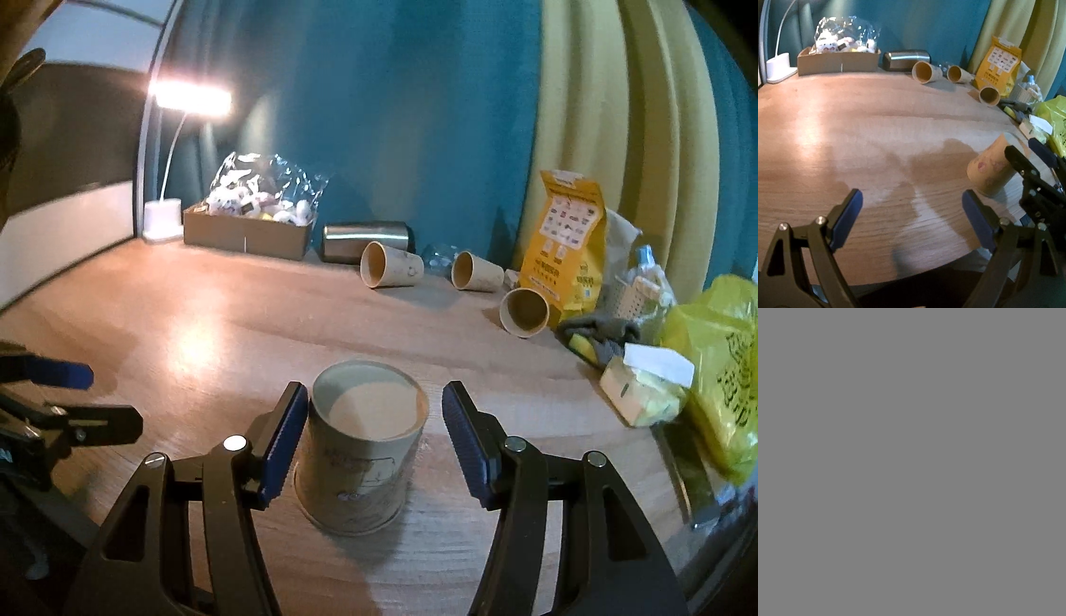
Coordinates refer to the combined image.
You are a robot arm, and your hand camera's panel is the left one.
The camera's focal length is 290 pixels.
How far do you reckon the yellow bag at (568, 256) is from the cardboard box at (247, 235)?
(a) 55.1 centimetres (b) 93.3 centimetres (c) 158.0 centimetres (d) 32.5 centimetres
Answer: (a)
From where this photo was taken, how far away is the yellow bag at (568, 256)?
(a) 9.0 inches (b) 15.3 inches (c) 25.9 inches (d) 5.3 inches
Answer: (b)
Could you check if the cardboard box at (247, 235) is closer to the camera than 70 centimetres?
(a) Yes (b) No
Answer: (a)
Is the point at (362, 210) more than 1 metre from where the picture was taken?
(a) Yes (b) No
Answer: (b)
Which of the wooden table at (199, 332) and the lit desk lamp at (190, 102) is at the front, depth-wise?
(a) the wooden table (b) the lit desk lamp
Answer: (a)
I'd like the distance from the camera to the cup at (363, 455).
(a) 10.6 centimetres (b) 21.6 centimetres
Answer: (a)
